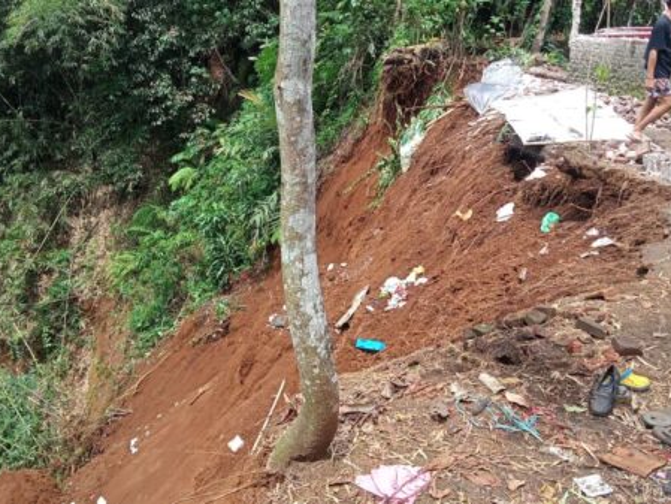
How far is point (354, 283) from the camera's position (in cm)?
582

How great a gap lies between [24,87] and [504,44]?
23.7 ft

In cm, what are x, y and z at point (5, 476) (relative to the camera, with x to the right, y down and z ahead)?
(-289, 196, 564)

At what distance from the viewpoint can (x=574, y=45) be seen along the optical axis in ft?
27.7

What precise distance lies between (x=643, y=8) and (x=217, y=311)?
8.16 metres

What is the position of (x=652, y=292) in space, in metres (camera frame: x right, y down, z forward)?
(1.82, 0.23, 3.81)

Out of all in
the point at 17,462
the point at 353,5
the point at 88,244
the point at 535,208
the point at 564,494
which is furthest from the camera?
the point at 88,244

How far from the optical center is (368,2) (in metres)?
8.21

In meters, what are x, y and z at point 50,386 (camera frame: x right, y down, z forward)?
(-3.23, 1.52, 7.32)

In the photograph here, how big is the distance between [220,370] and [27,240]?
5098 millimetres

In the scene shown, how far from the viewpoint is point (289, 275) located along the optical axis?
2734mm

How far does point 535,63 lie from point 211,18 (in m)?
4.71

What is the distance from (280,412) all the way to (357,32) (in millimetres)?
5707

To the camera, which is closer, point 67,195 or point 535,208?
point 535,208

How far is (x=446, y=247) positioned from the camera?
5.30m

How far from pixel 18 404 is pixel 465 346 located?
5.19 meters

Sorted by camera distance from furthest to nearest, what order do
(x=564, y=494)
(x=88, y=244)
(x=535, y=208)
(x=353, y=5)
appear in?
(x=88, y=244) > (x=353, y=5) > (x=535, y=208) > (x=564, y=494)

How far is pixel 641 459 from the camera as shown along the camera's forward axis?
2720mm

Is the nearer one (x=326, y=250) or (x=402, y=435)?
(x=402, y=435)

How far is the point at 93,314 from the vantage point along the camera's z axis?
870 centimetres

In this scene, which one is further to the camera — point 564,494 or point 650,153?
point 650,153

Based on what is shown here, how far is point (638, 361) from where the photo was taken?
10.8ft

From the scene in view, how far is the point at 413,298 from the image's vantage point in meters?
4.91
